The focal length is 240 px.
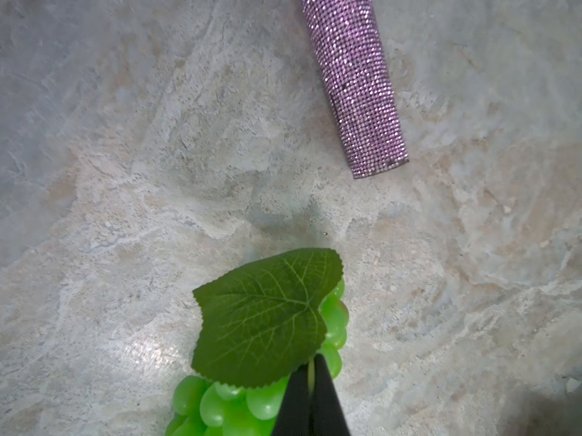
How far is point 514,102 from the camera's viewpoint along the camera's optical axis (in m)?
0.20

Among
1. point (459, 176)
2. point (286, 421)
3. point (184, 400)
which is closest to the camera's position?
point (286, 421)

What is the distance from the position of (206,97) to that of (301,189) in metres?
0.08

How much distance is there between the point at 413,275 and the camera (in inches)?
7.40

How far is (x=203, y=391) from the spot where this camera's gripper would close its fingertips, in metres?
0.09

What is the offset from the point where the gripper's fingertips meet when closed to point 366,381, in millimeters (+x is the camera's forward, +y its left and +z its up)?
(93, -54, -67)

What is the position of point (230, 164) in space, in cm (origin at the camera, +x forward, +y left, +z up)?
(16.3, 3.9, 3.2)

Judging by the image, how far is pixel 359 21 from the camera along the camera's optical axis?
134mm

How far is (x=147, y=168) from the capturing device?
15.6cm

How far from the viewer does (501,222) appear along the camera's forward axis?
19.9 centimetres

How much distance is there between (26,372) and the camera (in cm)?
15.1

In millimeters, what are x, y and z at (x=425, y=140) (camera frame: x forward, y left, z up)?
(184, -104, 56)

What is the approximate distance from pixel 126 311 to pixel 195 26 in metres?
0.17

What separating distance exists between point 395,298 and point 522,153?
16.3cm

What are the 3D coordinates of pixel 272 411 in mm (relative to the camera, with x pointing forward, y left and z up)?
(109, 8, -81)

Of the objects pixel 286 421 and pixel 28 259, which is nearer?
pixel 286 421

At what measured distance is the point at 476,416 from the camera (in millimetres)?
204

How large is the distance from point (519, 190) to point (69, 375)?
35.4 cm

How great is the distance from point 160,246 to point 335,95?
13.9 centimetres

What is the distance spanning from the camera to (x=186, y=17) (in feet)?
0.51

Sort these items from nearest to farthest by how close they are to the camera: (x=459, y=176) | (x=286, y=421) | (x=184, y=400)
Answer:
(x=286, y=421)
(x=184, y=400)
(x=459, y=176)

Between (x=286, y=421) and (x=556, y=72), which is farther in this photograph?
(x=556, y=72)

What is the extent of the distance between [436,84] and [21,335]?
0.31m

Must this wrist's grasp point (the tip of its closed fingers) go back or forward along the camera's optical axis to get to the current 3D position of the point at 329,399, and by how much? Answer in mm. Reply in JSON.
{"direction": "back", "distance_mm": 25}

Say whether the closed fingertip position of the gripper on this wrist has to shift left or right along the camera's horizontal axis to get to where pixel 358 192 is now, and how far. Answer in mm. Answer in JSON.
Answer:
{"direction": "right", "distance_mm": 44}

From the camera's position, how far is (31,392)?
152 millimetres

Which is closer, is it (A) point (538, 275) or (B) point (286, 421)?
(B) point (286, 421)
